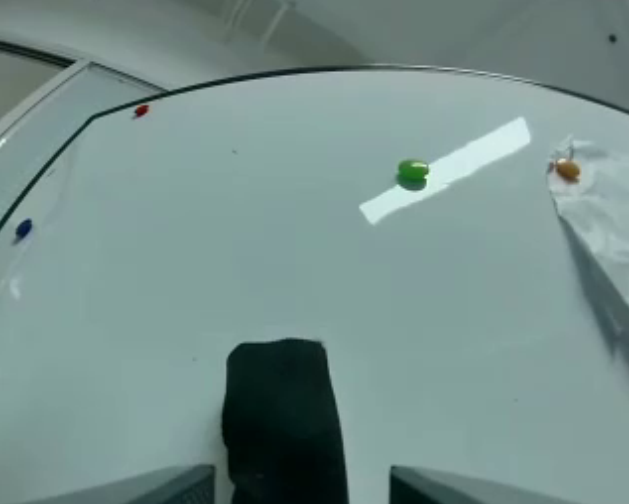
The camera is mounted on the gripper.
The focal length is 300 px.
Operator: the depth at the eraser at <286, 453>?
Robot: The camera sees the eraser at <286, 453> at a depth of 10.8cm.
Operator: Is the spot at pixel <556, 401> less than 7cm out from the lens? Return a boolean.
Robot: false
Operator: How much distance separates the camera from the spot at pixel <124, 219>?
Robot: The spot at pixel <124, 219> appears at a camera distance of 30.4cm.
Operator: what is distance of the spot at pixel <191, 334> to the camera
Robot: From the lens, the spot at pixel <191, 334> is about 19.9cm away.
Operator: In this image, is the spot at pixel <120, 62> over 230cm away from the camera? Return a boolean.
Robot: false
